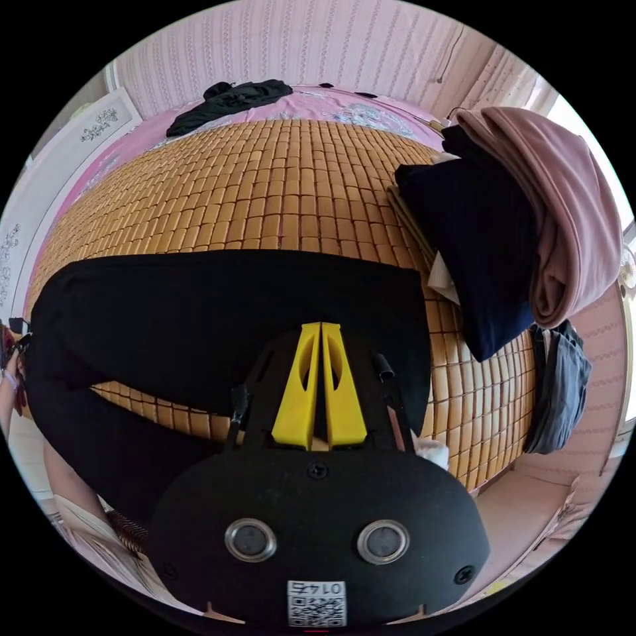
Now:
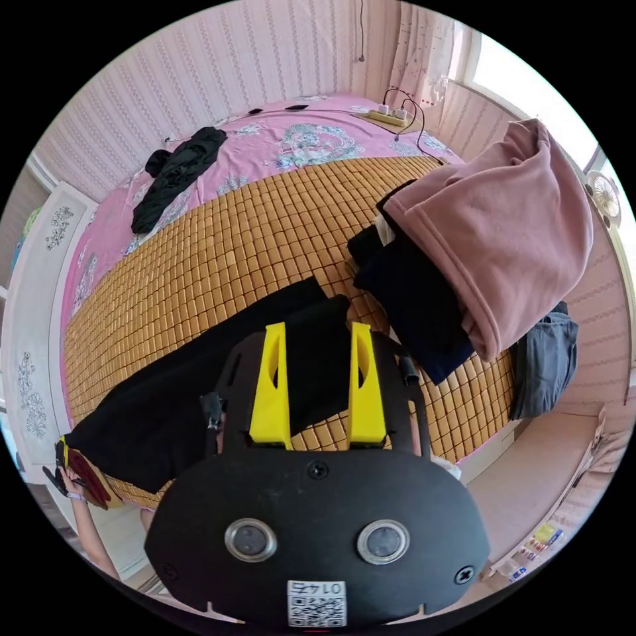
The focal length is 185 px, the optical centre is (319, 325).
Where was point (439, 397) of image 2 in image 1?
[471, 390]
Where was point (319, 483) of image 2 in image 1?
on the gripper
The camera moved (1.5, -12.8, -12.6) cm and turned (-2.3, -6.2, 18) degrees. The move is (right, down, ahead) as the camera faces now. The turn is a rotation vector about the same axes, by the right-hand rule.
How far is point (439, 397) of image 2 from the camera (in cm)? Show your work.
Same point in image 1: (471, 390)
Lens distortion: too large to triangulate
Depth: about 29.9 cm
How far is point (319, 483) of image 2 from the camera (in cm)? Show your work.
Same point in image 1: it moves with the camera, so can't triangulate
Depth: about 4.1 cm
